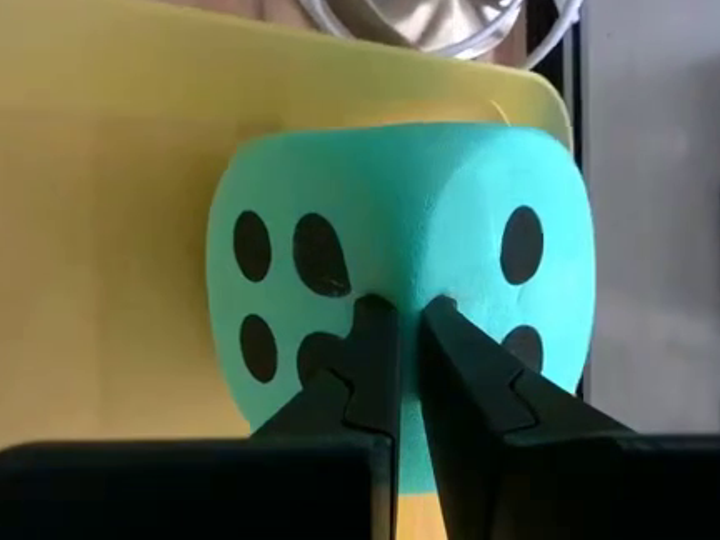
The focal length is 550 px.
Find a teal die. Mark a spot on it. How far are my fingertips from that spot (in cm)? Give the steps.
Where the fingertips would meet: at (420, 332), depth ≈ 10.9 cm
Teal die: at (409, 214), depth ≈ 9.8 cm
Ahead = object depth − fingertip depth = 9.8 − 10.9 = -1.1 cm
Right of the fingertips ≈ -0.3 cm
Down from the fingertips ≈ -2.3 cm
Distance = √(ahead² + right² + down²) = √((-1.1)² + (-0.3)² + (-2.3)²) = 2.6 cm
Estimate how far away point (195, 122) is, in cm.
16.4
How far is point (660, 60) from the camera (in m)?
1.957
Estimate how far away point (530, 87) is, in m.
0.155
